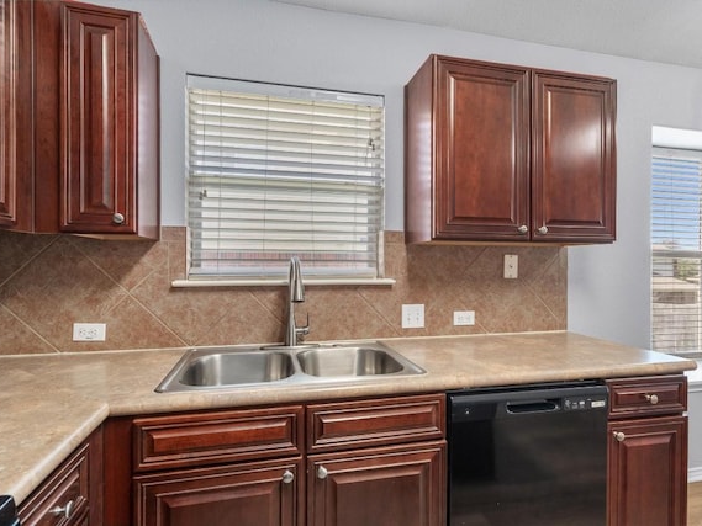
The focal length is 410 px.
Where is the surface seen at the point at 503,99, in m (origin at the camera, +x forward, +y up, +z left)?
(1.81, 0.73, -0.68)

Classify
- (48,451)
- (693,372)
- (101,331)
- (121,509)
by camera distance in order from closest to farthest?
(48,451) → (121,509) → (101,331) → (693,372)

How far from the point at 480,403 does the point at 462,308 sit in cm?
79

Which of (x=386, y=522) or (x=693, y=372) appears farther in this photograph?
(x=693, y=372)

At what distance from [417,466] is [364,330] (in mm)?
760

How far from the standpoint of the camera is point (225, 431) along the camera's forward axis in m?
1.21

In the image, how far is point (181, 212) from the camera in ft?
6.10

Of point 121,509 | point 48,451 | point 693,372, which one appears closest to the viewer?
point 48,451

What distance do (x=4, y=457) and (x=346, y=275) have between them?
4.68 ft

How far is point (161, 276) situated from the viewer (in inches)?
71.6

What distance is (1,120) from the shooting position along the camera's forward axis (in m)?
1.26

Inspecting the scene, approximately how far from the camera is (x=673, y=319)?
273 cm

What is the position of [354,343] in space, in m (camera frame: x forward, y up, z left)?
(1.94, -0.38, -0.02)

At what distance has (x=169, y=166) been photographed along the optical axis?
1849 millimetres

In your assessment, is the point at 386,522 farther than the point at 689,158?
No

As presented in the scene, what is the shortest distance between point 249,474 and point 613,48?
2.81 m

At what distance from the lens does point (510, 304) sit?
2.19 m

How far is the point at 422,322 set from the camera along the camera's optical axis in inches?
81.8

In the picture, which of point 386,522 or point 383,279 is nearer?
point 386,522

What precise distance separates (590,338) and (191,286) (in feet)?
6.46

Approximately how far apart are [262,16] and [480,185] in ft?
4.24

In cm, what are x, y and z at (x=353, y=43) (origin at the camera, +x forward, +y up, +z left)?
(203, 109, -1)

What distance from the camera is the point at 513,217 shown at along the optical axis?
182 centimetres
